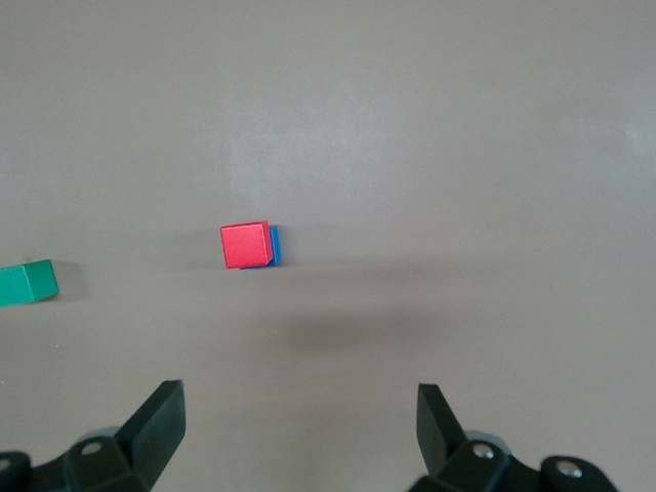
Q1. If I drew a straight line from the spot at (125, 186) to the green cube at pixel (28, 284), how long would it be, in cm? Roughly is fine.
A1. 17

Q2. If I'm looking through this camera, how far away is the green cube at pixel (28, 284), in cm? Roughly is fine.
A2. 51

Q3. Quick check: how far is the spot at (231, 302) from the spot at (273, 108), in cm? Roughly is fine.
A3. 27

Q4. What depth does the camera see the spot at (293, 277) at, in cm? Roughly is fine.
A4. 56

